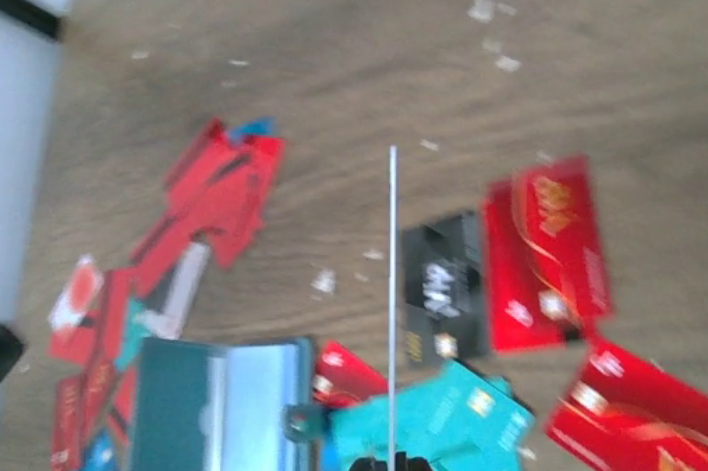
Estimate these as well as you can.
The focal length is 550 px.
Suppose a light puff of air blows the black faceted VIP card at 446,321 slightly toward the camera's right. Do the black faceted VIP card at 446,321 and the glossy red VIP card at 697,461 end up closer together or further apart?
closer together
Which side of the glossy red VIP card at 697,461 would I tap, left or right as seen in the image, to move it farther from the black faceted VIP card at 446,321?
left
